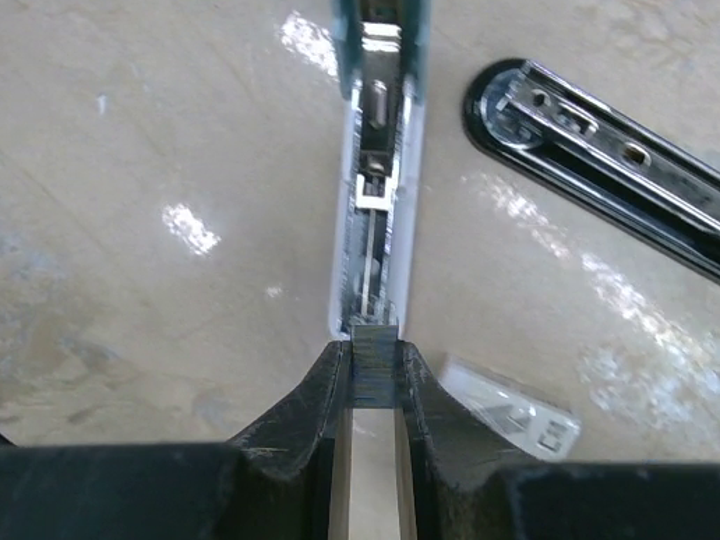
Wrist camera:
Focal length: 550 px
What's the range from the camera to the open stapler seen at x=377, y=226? Maybe 19.2cm.
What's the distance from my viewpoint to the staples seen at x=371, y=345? Maybe 15.6cm.
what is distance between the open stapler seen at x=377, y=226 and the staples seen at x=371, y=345 Close to 5.1cm.
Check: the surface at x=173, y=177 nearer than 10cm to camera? No.
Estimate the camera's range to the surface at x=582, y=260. 20.9cm.
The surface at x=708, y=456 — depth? It's roughly 3.2cm from the lens.
